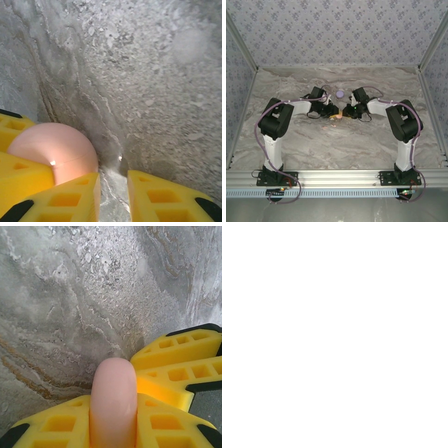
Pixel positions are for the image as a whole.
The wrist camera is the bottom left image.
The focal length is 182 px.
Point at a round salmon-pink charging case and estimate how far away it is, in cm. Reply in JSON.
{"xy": [113, 383], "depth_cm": 7.0}
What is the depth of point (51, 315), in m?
0.079
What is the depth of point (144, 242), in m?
0.117
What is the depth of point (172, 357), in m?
0.119
